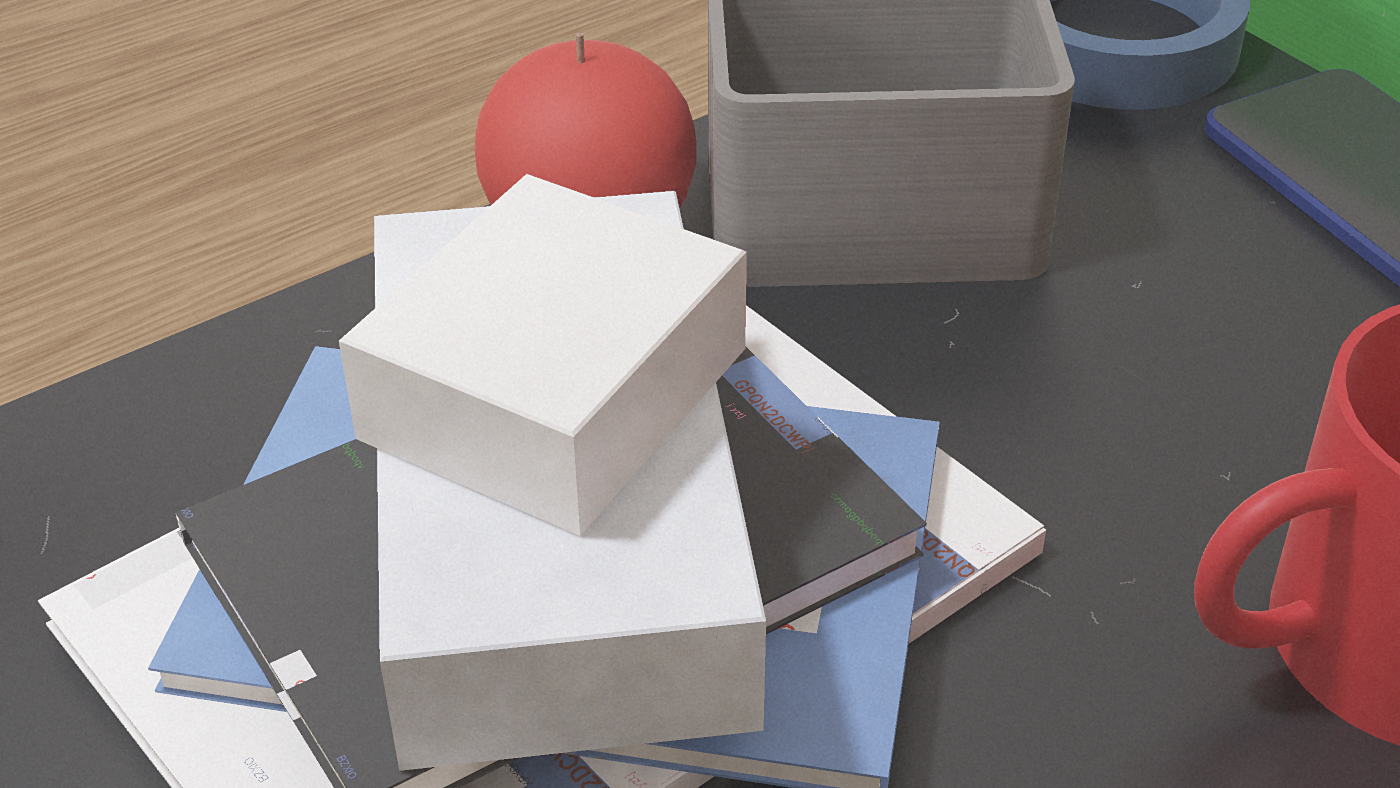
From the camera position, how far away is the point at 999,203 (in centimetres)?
64.2

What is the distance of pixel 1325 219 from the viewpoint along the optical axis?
680 mm

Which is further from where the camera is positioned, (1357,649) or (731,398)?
(731,398)

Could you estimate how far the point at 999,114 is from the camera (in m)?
0.618

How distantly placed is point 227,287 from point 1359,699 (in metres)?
1.760

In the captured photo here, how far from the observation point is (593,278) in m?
0.488

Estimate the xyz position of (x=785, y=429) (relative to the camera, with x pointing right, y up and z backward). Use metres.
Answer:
(0.025, -0.010, -0.558)

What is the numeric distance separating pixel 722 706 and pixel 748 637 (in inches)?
0.98

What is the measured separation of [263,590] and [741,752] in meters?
0.133

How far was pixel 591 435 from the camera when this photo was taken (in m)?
0.454

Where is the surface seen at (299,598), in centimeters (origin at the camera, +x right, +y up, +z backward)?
(-10.5, -5.4, -51.0)

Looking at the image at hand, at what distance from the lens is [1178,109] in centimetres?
74.1

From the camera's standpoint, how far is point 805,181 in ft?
2.077

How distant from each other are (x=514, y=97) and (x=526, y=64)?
16mm

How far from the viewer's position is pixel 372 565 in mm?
519

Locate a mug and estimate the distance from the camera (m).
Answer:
(1330, 545), 0.500 m

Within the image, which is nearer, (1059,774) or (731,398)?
(1059,774)

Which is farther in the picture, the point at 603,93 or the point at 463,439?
the point at 603,93

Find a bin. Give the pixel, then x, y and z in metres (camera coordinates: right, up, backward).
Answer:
(886, 149), at (0.060, 0.079, -0.626)
